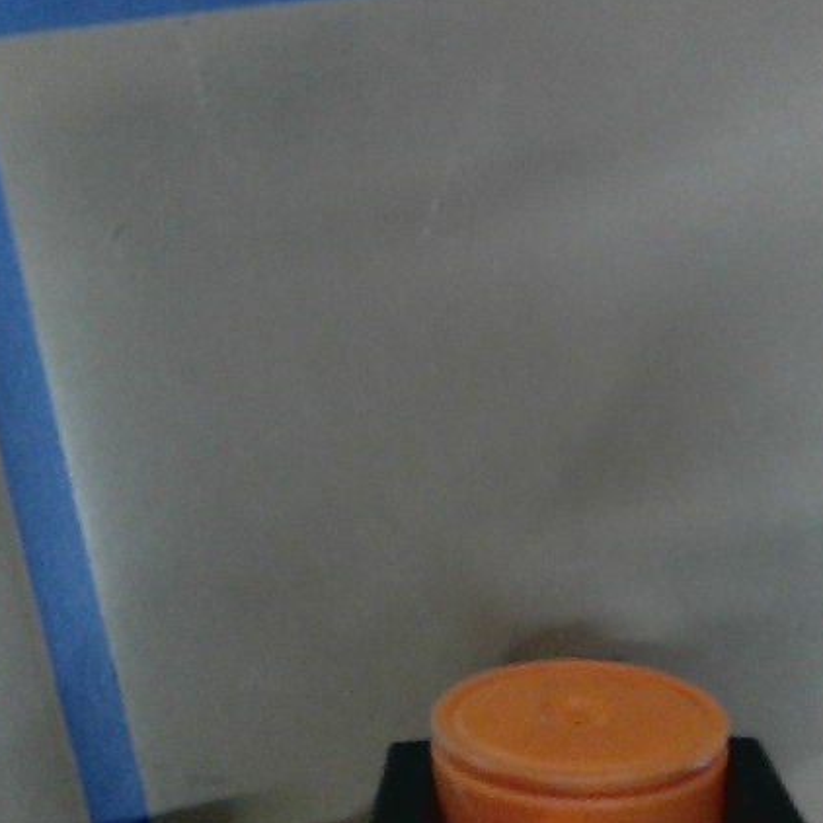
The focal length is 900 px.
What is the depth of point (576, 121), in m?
0.152
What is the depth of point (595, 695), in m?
0.148
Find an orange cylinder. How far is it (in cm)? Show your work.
Pixel: (580, 769)
Opposite edges: (437, 791), (722, 791)
Size in pixels = 722 - 437 = 285 px
Physical size ≈ 4.2 cm
Distance from the camera = focal length × physical size / size in pixels = 900 × 4.2 / 285 = 13.3 cm
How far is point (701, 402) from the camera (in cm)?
16.1
